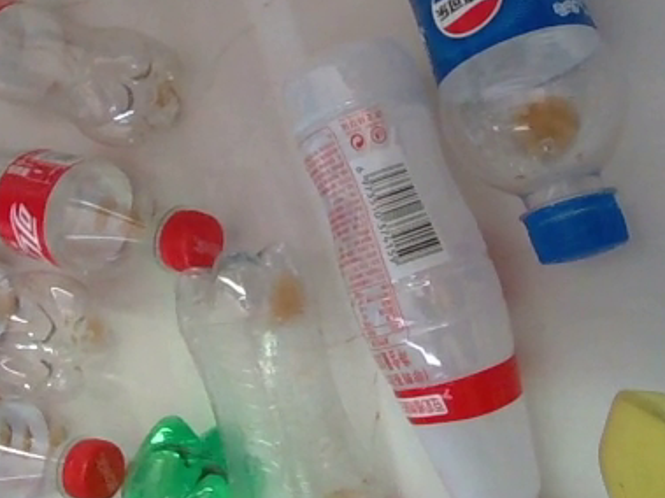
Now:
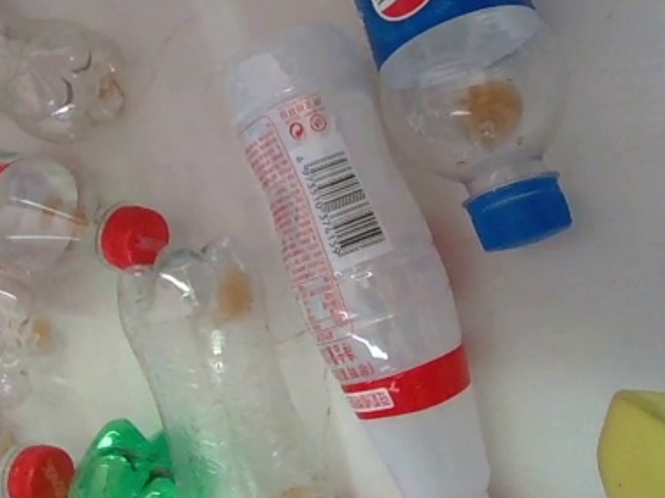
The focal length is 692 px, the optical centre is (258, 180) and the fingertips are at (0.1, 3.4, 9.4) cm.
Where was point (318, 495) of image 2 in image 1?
[367, 497]
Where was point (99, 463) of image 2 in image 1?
[152, 458]
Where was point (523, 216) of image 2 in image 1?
[580, 231]
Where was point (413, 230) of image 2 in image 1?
[469, 241]
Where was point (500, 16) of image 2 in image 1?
[562, 35]
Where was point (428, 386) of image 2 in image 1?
[481, 394]
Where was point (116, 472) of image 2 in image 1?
[170, 467]
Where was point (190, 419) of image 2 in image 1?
[244, 419]
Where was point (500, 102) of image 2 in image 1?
[559, 119]
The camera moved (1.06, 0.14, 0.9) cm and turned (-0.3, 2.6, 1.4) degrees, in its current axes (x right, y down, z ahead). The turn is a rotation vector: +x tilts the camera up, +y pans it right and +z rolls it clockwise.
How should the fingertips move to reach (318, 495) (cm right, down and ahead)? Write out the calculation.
Match in image 1: (367, 497)
Lens distortion: small
With the camera's turn undone = (367, 497) rotated by (0.3, -2.6, -1.4) degrees = (342, 488)
Parallax in x = 342 − 318 = 24 px
Pixels from centre = 342 − 258 = 84 px
Depth = (focal length × move right − pixels from centre × move ahead) ÷ parallax = (692 × 1.06 − 84 × 0.9) ÷ 24 = (733.52 − 75.6) ÷ 24 = 657.92 ÷ 24 = 27.4 cm
Right of the camera = (x − centre x) × depth ÷ focal length = (318 − 258) × 27.4 ÷ 692 = 2.4 cm
Down from the camera = (y − centre y) × depth ÷ focal length = (495 − 180) × 27.4 ÷ 692 = 12.5 cm
From the fingertips = (right, down, depth) − fingertips = (2.4, 12.5, 27.4) − (0.1, 3.4, 9.4) = (2.3, 9.1, 18.0) cm
Between the fingers? no
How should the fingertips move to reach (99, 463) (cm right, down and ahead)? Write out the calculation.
Match in image 1: (152, 458)
Lens distortion: small
With the camera's turn undone = (152, 458) rotated by (0.3, -2.6, -1.4) degrees = (127, 459)
Parallax in x = 127 − 99 = 28 px
Pixels from centre = 127 − 258 = -131 px
Depth = (focal length × move right − pixels from centre × move ahead) ÷ parallax = (692 × 1.06 − (-131) × 0.9) ÷ 28 = (733.52 − (-117.9)) ÷ 28 = 851.42 ÷ 28 = 30.4 cm
Right of the camera = (x − centre x) × depth ÷ focal length = (99 − 258) × 30.4 ÷ 692 = -7.0 cm
Down from the camera = (y − centre y) × depth ÷ focal length = (463 − 180) × 30.4 ÷ 692 = 12.4 cm
From the fingertips = (right, down, depth) − fingertips = (-7.0, 12.4, 30.4) − (0.1, 3.4, 9.4) = (-7.1, 9.0, 21.0) cm
Between the fingers? no
